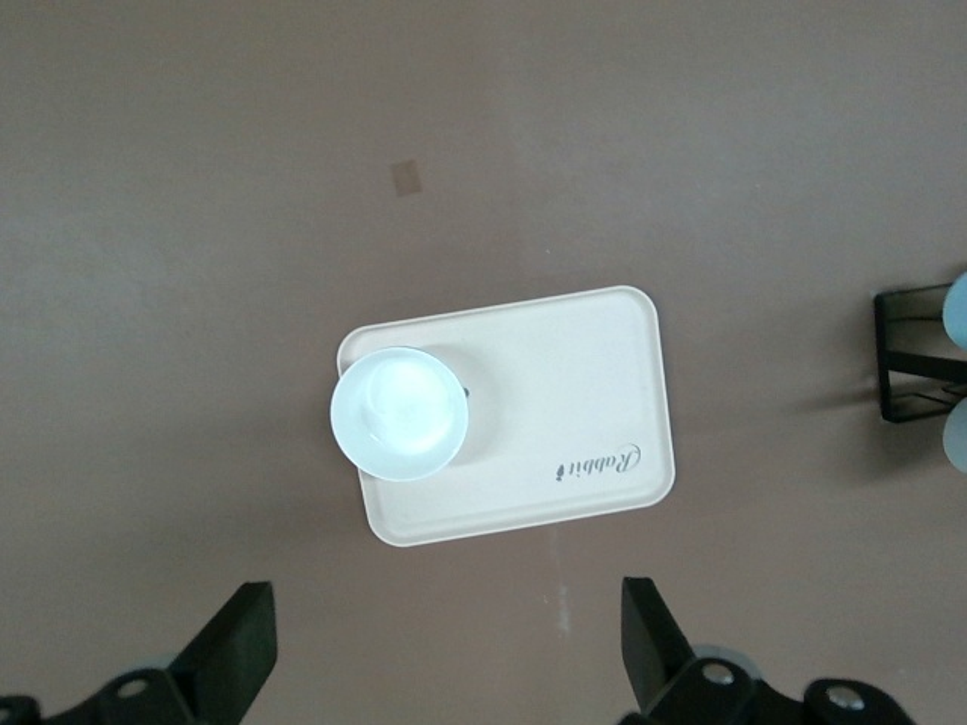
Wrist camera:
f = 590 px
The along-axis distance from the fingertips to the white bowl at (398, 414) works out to 38.7 centimetres.
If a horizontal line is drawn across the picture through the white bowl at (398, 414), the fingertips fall below it.
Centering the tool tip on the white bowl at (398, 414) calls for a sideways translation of 7.5 centimetres to the left.
